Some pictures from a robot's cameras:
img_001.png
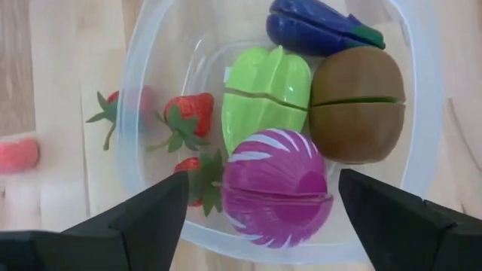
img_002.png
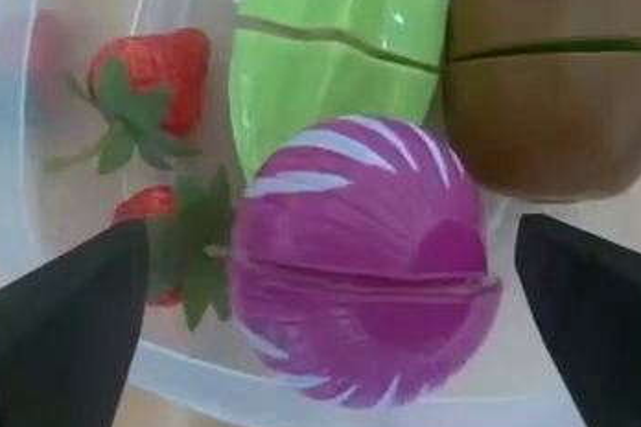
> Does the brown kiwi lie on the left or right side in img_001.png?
Right
